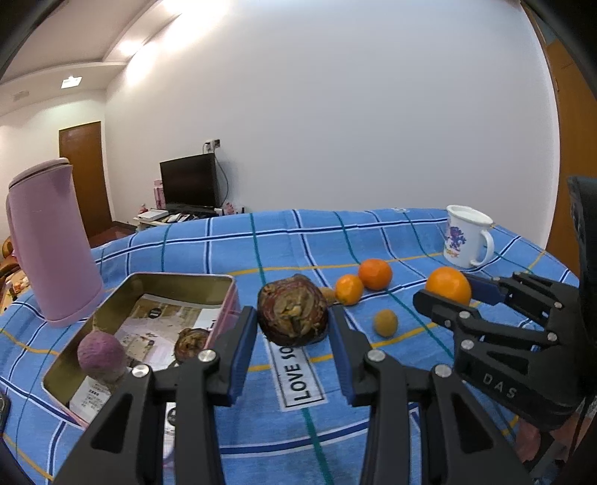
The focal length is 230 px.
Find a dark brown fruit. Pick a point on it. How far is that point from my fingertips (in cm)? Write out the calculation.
Where the fingertips would meet: at (291, 314), depth ≈ 13.1 cm
Dark brown fruit: at (291, 305), depth ≈ 11.2 cm
Forward = object depth − fingertip depth = 11.2 − 13.1 = -1.9 cm
Right of the fingertips ≈ 0.0 cm
Down from the fingertips ≈ -0.9 cm
Distance = √(forward² + right² + down²) = √((-1.9)² + 0.0² + (-0.9)²) = 2.1 cm
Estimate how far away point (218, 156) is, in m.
1.658
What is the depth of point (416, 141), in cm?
100.8
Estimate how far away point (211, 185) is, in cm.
162.6
